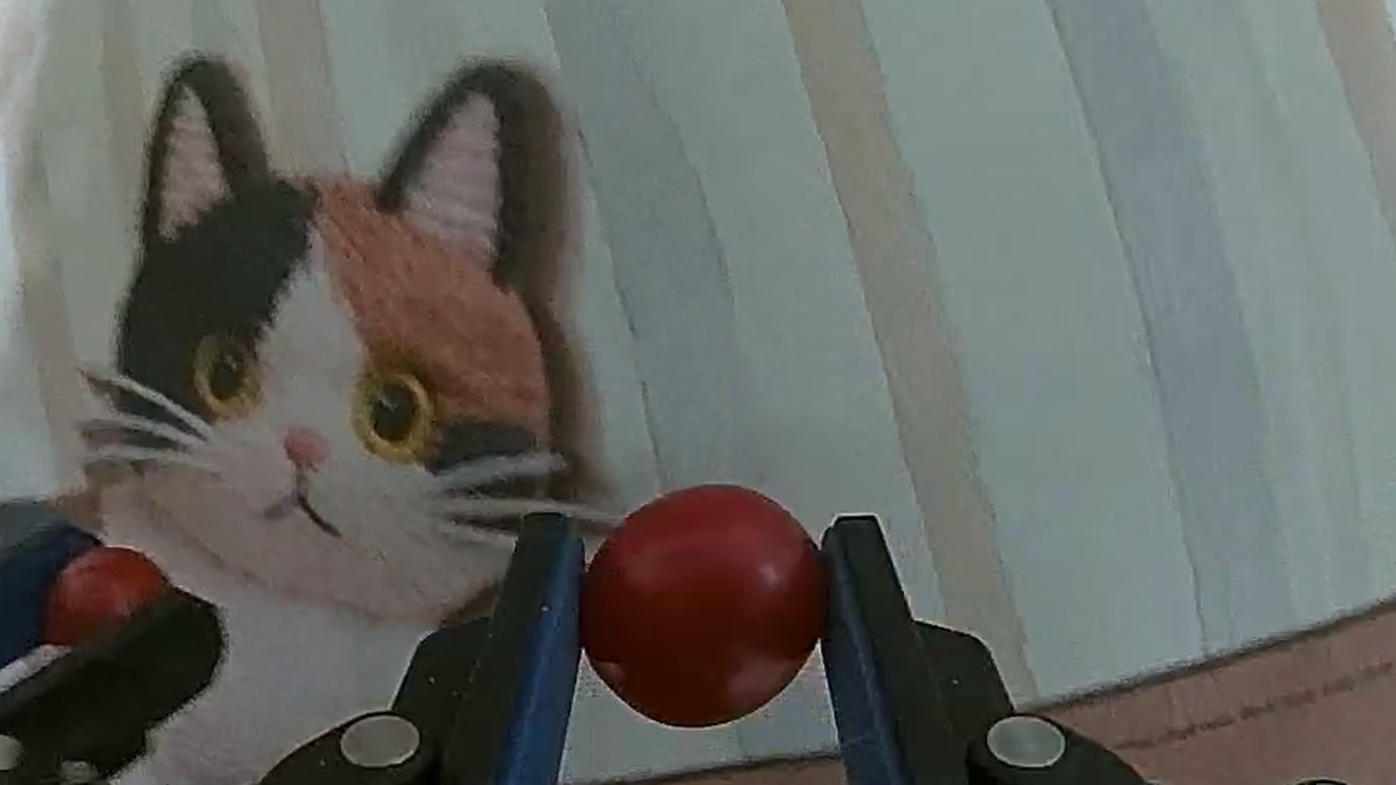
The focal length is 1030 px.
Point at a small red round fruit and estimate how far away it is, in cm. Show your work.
Location: (708, 591)
Edges: (615, 692), (790, 517)
Apparent size = sqrt((790 - 615)**2 + (692 - 517)**2) = 247 px
Physical size ~ 2.8 cm
Distance from the camera = focal length * physical size / apparent size = 1030 * 2.8 / 247 = 11.7 cm
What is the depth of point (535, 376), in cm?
17.9
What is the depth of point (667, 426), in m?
0.174
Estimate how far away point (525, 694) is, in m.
0.086
